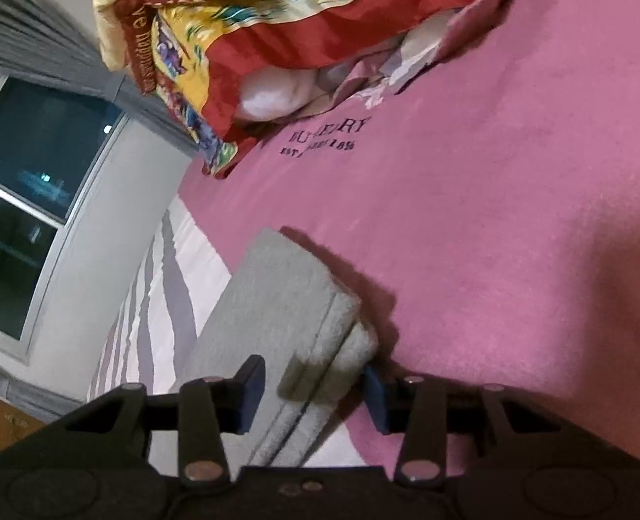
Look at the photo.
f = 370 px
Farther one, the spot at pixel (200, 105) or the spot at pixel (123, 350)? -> The spot at pixel (123, 350)
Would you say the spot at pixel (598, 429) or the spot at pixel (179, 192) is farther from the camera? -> The spot at pixel (179, 192)
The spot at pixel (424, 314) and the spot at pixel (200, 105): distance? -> 39.3 centimetres
